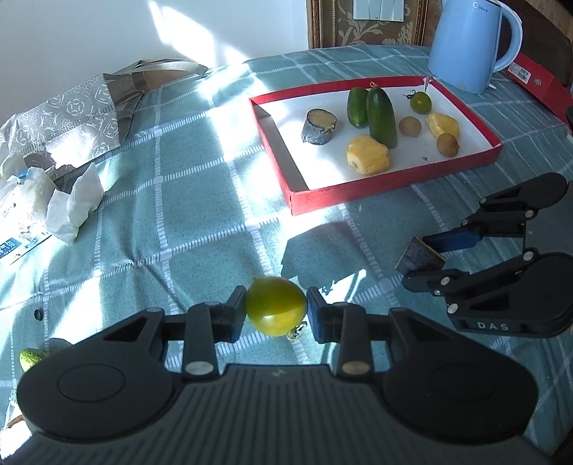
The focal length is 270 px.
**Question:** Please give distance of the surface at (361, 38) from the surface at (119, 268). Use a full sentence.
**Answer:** A string stretched from the surface at (361, 38) to the surface at (119, 268) would measure 75.9 cm.

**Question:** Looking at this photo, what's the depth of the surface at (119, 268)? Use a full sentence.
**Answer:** In camera coordinates, the surface at (119, 268) has a depth of 23.7 cm.

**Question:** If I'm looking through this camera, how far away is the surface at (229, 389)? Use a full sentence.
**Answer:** Relative to the camera, the surface at (229, 389) sits at a depth of 5.1 cm.

